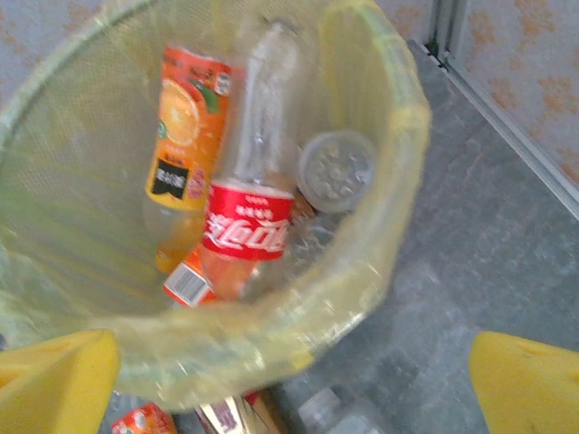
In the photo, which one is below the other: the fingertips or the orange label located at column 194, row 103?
the fingertips

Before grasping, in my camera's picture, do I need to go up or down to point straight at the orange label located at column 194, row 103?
up

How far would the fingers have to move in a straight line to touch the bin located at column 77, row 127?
10.5 inches

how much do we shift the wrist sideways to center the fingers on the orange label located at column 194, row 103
left: 2.9 inches

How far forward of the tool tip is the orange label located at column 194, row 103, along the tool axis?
7.9 inches

